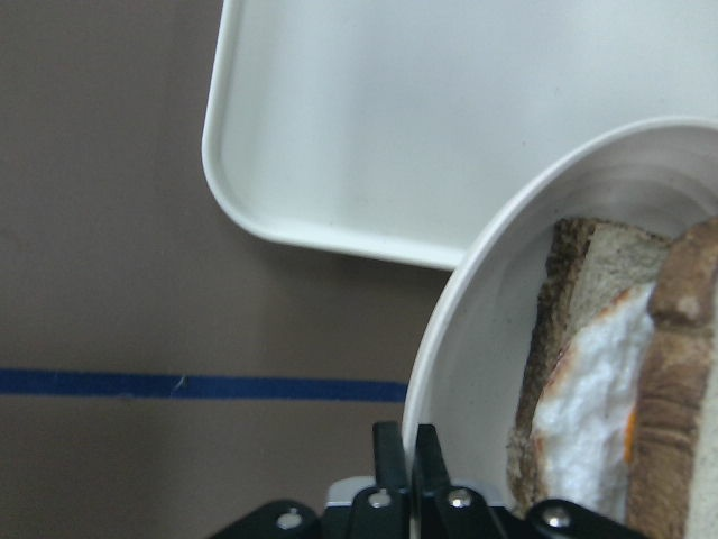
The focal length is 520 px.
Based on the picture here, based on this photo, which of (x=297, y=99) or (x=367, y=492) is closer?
(x=367, y=492)

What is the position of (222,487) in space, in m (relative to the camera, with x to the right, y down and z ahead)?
(-0.063, 0.098, 0.233)

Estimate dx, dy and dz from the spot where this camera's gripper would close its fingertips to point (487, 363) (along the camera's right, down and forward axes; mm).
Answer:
(28, -28, 7)

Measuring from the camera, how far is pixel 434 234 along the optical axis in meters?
0.246

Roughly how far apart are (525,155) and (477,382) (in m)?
0.135

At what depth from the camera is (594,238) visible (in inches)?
6.61

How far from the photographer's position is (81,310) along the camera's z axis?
0.206 metres

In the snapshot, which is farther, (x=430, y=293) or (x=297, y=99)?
(x=430, y=293)

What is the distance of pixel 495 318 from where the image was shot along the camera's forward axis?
170 millimetres

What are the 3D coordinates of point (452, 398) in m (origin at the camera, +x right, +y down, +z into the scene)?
(0.028, 0.040, 0.161)

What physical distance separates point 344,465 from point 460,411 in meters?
0.108

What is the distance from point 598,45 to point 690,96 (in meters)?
0.066

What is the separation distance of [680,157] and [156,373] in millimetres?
210

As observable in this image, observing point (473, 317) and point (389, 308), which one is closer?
point (473, 317)

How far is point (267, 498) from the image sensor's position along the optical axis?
0.240m

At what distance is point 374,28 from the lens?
22.5 cm

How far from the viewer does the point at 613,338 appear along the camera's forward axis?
6.48 inches

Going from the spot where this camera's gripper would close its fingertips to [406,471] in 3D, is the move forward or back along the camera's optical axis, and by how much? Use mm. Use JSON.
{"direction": "back", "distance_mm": 30}

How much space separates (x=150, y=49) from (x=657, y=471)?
229 millimetres

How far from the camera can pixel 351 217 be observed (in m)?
0.232

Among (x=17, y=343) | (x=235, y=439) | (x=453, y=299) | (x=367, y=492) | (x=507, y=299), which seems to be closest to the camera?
(x=367, y=492)

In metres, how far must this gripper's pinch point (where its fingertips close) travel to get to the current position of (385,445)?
0.021

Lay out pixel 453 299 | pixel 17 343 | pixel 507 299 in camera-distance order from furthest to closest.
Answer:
1. pixel 17 343
2. pixel 507 299
3. pixel 453 299

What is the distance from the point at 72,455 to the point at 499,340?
0.580 ft

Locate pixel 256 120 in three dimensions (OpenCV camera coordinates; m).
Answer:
(-0.044, -0.061, 0.215)

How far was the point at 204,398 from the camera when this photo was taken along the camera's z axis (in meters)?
0.225

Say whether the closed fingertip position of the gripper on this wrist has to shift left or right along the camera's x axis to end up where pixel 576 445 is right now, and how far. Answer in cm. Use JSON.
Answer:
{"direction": "right", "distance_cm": 5.3}
